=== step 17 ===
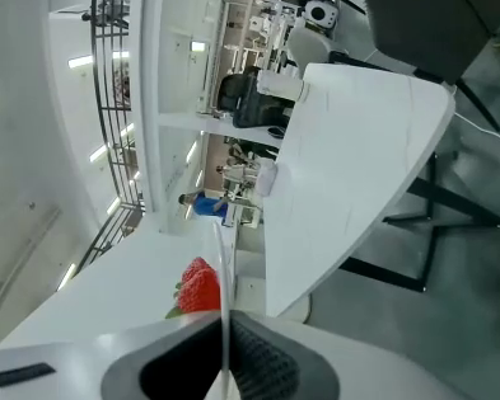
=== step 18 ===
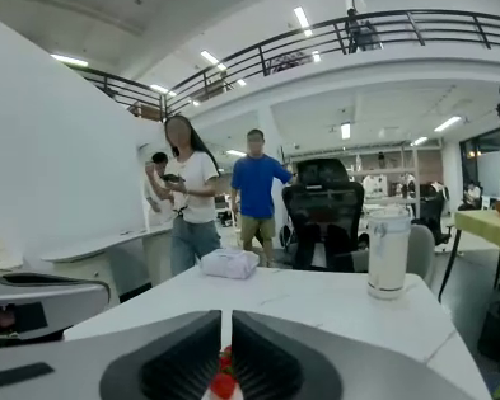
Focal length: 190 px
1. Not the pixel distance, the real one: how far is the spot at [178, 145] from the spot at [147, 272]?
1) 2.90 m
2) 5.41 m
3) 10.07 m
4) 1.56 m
4
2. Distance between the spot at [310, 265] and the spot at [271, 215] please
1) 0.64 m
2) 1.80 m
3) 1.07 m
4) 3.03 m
3
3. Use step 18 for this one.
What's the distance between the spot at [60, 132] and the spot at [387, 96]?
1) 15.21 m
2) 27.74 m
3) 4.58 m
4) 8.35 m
3
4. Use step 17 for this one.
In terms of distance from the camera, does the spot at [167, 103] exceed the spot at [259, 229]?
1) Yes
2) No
1
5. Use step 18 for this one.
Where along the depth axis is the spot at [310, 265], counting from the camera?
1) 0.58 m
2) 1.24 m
2
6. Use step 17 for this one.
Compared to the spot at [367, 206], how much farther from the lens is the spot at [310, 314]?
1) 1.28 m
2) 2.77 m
1
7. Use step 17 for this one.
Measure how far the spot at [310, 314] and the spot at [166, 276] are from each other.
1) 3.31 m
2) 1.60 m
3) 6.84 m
2
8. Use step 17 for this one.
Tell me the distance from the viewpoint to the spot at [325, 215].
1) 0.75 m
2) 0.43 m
2
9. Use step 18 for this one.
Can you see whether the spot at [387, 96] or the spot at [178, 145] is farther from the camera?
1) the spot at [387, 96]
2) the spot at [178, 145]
1
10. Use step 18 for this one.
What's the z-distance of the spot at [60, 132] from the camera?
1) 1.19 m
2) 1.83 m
1
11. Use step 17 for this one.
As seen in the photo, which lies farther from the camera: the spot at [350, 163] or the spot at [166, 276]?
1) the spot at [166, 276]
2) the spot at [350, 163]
1
